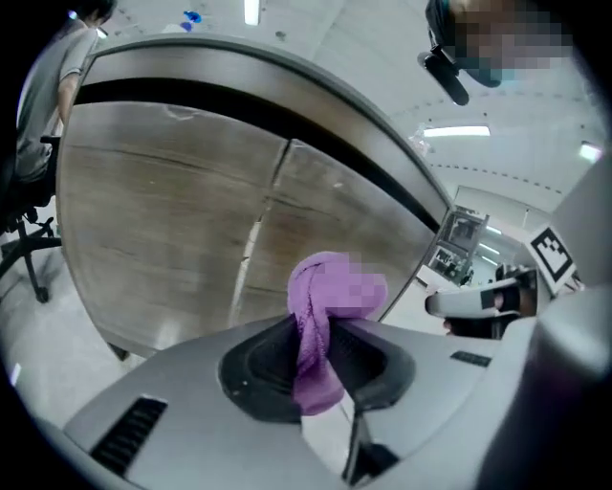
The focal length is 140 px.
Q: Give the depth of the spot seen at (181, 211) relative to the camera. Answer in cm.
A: 13.3
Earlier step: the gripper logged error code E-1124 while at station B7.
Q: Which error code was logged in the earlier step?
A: The error code logged was E-1124.
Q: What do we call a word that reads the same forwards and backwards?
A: It is called a palindrome.
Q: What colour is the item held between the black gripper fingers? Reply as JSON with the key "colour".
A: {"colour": "purple"}
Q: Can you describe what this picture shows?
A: A fisheye view shows a gripper with black fingers holding a purple piece of fabric in front of a wood-look surface in a bright room, with a person at the left and another robotic gripper at the right.
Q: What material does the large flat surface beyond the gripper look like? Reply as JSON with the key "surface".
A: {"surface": "wood"}
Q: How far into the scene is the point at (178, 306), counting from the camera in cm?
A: 17.7
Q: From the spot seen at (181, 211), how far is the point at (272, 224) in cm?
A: 10.9
